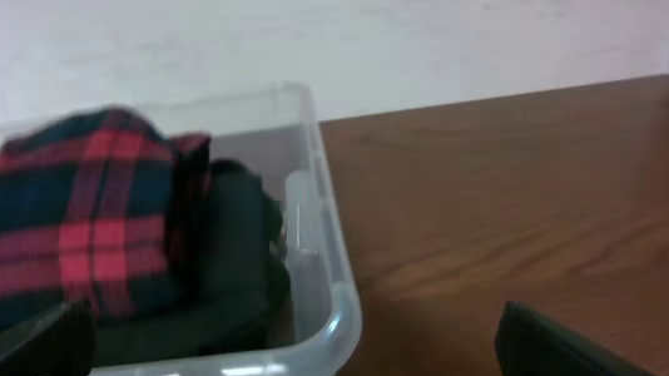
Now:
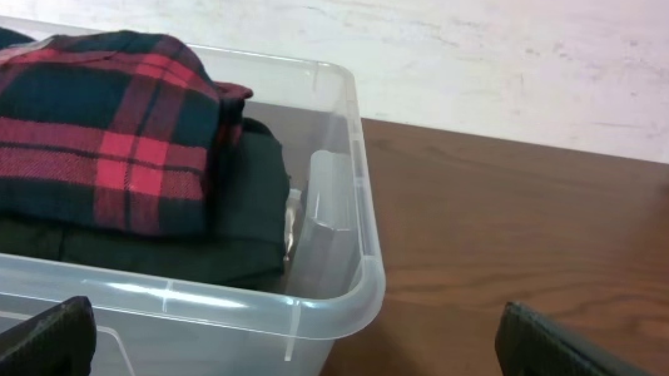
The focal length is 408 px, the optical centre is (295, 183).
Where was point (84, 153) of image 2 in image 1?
[44, 255]
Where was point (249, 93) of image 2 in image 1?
[208, 138]
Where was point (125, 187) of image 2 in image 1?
[91, 277]
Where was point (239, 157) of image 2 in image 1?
[213, 204]
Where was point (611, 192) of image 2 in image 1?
[612, 120]
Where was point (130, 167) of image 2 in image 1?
[92, 255]
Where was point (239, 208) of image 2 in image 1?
[219, 259]
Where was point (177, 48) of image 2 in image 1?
[123, 118]
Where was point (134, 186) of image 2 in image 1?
[99, 273]
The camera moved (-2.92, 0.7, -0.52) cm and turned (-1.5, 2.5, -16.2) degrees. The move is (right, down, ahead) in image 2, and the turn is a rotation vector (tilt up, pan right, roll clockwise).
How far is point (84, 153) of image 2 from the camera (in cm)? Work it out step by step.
In image 1: (44, 255)
Lens distortion: small
Without the rotation = (44, 255) rotated by (1.5, -2.5, 16.2) degrees = (10, 169)
Disparity in x = 10 − 84 = -74 px
Pixels from centre = 10 − 295 = -285 px
Depth = (focal length × move right − pixels from centre × move ahead) ÷ disparity = (408 × (-2.92) − (-285) × (-0.52)) ÷ (-74) = (-1191.36 − 148.2) ÷ (-74) = -1339.56 ÷ (-74) = 18.1 cm
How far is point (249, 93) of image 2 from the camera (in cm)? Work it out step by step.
In image 1: (208, 138)
Lens distortion: small
Without the rotation = (208, 138) rotated by (1.5, -2.5, 16.2) degrees = (207, 101)
Disparity in x = 207 − 249 = -42 px
Pixels from centre = 207 − 295 = -88 px
Depth = (focal length × move right − pixels from centre × move ahead) ÷ disparity = (408 × (-2.92) − (-88) × (-0.52)) ÷ (-42) = (-1191.36 − 45.76) ÷ (-42) = -1237.12 ÷ (-42) = 29.5 cm
